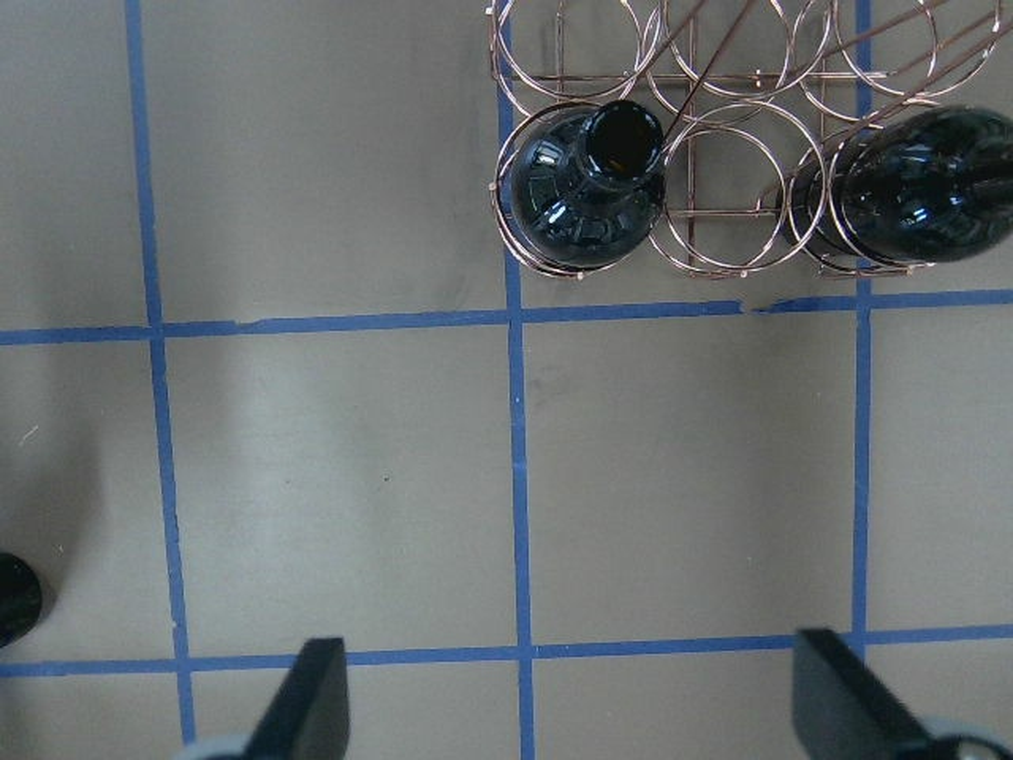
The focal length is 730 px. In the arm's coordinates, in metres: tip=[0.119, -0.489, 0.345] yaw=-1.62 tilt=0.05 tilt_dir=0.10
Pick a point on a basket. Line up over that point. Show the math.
Basket: at (714, 157)
Going straight down, the gripper lands at: (533, 441)
Gap right in the image ≈ 0.123 m
Gap up in the image ≈ 0.189 m
Image right, in the arm's axes = (cos(yaw), sin(yaw)) = (cos(-1.62), sin(-1.62)) = (-0.049, -0.999)
Image up, in the arm's axes = (-sin(yaw), cos(yaw)) = (0.999, -0.049)
Move = gap right × image right + gap up × image up = 0.123 × (-0.049, -0.999) + 0.189 × (0.999, -0.049) = (0.183, -0.132) m
Target = tip + move = (0.119, -0.489) + (0.183, -0.132) = (0.302, -0.621) m
Length of the move = √(0.183² + (-0.132)²) = 0.226 m
Lined up already (within 0.02 m)? 0.226 ≥ 0.02, so no
